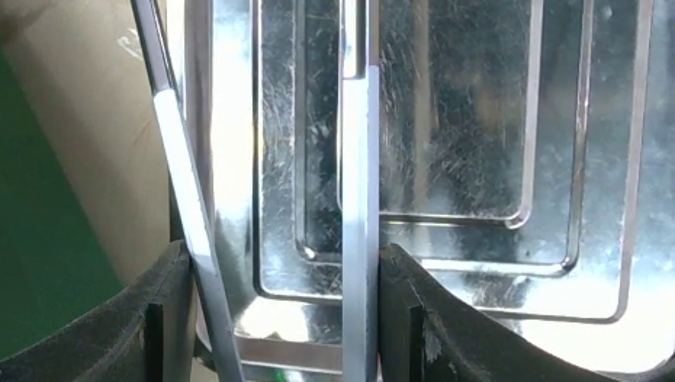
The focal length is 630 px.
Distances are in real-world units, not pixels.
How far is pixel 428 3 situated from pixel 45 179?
0.639 ft

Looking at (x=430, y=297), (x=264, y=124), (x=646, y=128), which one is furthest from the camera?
(x=264, y=124)

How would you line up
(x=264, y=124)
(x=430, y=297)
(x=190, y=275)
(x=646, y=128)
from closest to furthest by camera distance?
(x=430, y=297) → (x=190, y=275) → (x=646, y=128) → (x=264, y=124)

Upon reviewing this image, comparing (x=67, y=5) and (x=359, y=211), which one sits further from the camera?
(x=67, y=5)

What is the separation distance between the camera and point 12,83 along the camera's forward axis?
301 millimetres

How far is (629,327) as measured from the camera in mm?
293

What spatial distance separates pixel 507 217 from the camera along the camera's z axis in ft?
0.973

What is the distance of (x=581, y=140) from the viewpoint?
0.940 ft

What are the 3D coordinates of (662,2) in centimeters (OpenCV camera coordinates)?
(13.8, -8.0, 27.3)

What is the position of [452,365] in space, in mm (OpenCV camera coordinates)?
(14, 22, 80)

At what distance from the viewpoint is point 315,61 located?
30.1 centimetres

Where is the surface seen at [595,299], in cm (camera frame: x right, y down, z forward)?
(11.8, 5.0, 29.5)

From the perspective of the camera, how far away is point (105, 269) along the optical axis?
286mm

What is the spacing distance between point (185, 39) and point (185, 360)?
0.716ft

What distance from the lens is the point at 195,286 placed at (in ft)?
0.439

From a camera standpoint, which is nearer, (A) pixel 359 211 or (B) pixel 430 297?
(B) pixel 430 297

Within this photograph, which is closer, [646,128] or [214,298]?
[214,298]

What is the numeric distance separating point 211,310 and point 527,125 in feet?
0.654

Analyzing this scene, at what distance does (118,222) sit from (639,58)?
0.265 metres

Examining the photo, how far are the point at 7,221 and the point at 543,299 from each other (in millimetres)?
239

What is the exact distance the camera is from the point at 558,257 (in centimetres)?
29.5

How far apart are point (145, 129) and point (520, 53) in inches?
7.37

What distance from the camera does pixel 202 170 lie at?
1.044ft
